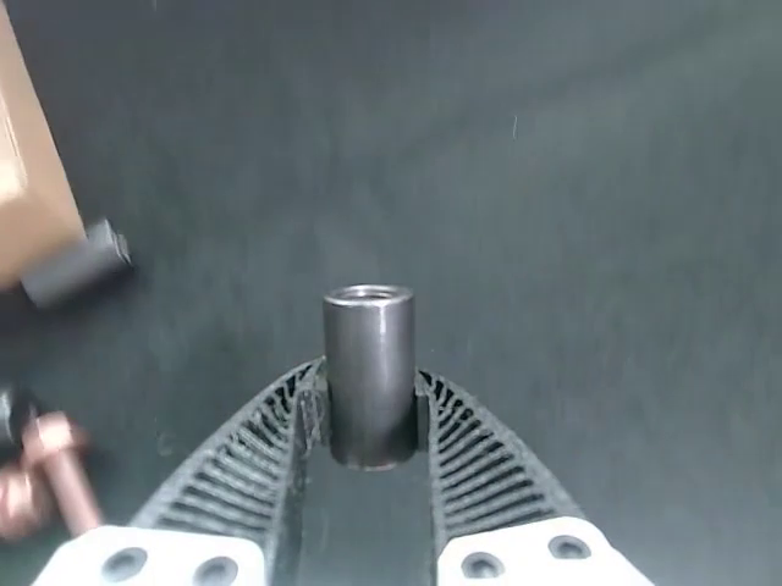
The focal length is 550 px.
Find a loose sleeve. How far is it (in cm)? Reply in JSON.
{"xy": [73, 271], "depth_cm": 22.0}
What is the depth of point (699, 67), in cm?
26.9
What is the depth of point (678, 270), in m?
0.22
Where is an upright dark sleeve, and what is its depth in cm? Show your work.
Location: (367, 368)
Opposite edges: (368, 284), (371, 467)
Apparent span = sqrt((371 - 368)^2 + (467 - 284)^2) = 183 px
Physical span ≈ 4.0 cm
Distance = focal length * physical span / apparent span = 550 * 4.0 / 183 = 12.0 cm
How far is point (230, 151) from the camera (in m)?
0.25
